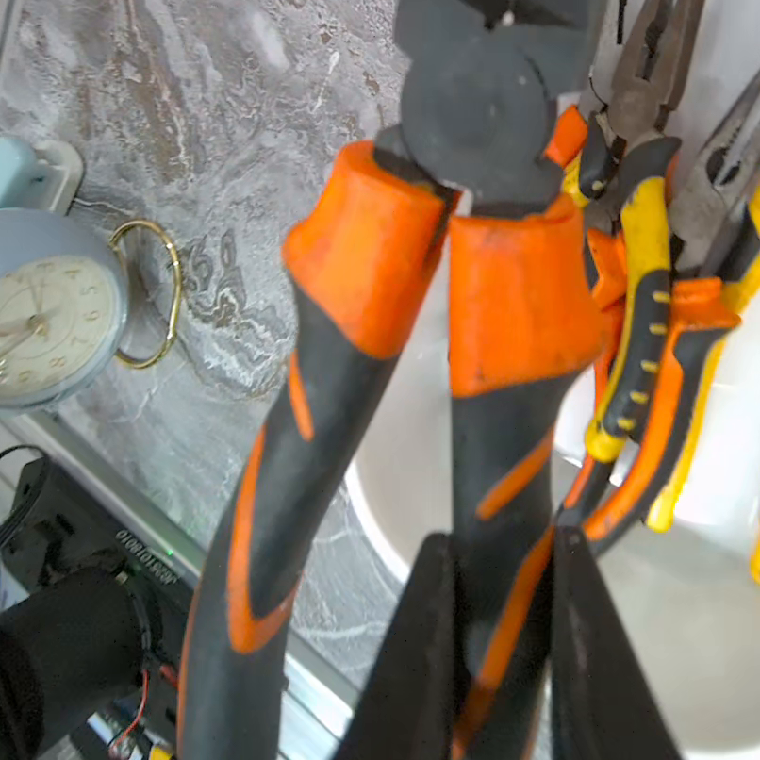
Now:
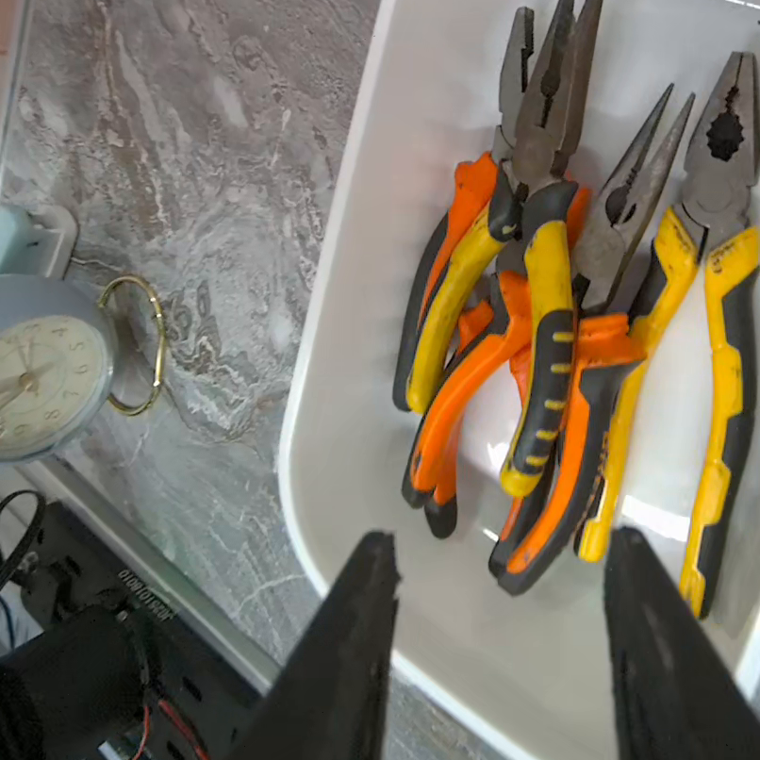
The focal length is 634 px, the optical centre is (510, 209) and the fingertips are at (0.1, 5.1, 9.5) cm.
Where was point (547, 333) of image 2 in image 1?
[647, 293]
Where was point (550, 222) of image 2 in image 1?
[651, 178]
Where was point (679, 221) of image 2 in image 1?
out of view
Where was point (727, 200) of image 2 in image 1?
out of view
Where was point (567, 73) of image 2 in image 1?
[675, 24]
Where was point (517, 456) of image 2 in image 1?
[606, 418]
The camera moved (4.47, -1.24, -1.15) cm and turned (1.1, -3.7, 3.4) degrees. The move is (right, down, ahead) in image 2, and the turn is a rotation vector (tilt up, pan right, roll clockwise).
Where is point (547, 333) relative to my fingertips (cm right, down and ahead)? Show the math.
In image 1: (647, 293)
Lens distortion: small
With the camera's turn undone = (647, 293) rotated by (-1.1, 3.7, -3.4) degrees = (696, 297)
Shift in x = 696 - 547 = 149 px
Pixels from centre = 696 - 510 = 186 px
Depth = (focal length · move right - pixels from centre · move ahead) / shift = (634 · 4.47 - 186 · (-1.15)) / 149 = (2833.98 - (-213.9)) / 149 = 3047.88 / 149 = 20.5 cm
Right of the camera ≈ 1.2 cm
Down from the camera ≈ 3.7 cm
From the fingertips = (right, down, depth) - fingertips = (1.2, 3.7, 20.5) - (0.1, 5.1, 9.5) = (1.1, -1.4, 11.0) cm
If I closed now, would that point be between the fingertips? no
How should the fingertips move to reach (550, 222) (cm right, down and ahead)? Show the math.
In image 1: (651, 178)
Lens distortion: small
With the camera's turn undone = (651, 178) rotated by (-1.1, 3.7, -3.4) degrees = (693, 180)
Shift in x = 693 - 550 = 143 px
Pixels from centre = 693 - 510 = 183 px
Depth = (focal length · move right - pixels from centre · move ahead) / shift = (634 · 4.47 - 183 · (-1.15)) / 143 = (2833.98 - (-210.45)) / 143 = 3044.43 / 143 = 21.3 cm
Right of the camera = (x - centre x) · depth / focal length = (550 - 510) · 21.3 / 634 = 1.3 cm
Down from the camera = (y - centre y) · depth / focal length = (222 - 209) · 21.3 / 634 = 0.4 cm
From the fingertips = (right, down, depth) - fingertips = (1.3, 0.4, 21.3) - (0.1, 5.1, 9.5) = (1.2, -4.7, 11.8) cm
If I closed now, would that point be between the fingertips? no
